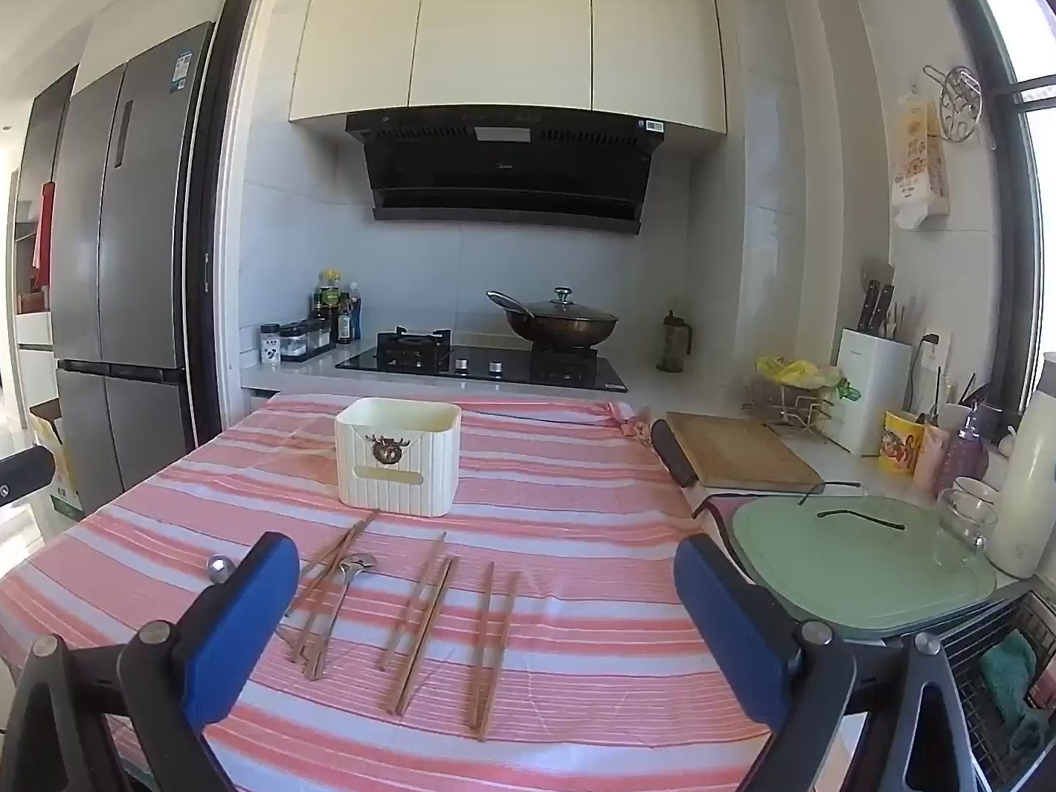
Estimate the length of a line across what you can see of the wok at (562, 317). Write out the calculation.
Physical size ≈ 29.0 cm
Edges: (508, 321), (613, 315)
Size in the image = √((613 - 508)² + (321 - 315)²) = 105 px
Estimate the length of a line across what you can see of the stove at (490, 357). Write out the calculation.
Physical size ≈ 70.0 cm
Edges: (373, 348), (612, 368)
Size in the image = √((612 - 373)² + (368 - 348)²) = 240 px
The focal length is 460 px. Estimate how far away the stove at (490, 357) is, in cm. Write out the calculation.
Distance = focal length × physical size / size in the image = 460 × 70.0 / 240 = 134.2 cm
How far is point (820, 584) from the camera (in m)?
0.334
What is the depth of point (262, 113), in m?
0.959
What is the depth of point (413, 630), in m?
0.392
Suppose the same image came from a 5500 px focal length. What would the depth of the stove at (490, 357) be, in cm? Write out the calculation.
Distance = focal length × physical size / size in the image = 5500 × 70.0 / 240 = 1604.2 cm
